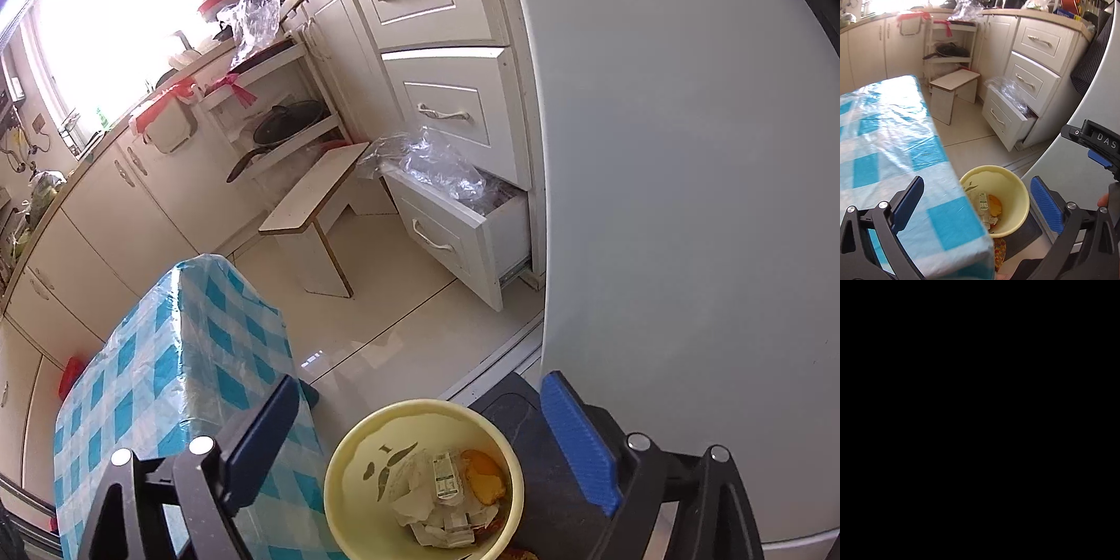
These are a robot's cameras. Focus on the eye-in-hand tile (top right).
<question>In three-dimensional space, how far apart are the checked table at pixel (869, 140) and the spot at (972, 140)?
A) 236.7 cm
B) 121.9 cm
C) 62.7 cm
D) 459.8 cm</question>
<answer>C)</answer>
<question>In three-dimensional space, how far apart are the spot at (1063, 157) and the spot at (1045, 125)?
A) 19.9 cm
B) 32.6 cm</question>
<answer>B)</answer>
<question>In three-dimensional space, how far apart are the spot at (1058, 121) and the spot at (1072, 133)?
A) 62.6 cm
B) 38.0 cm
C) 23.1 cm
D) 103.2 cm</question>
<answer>A)</answer>
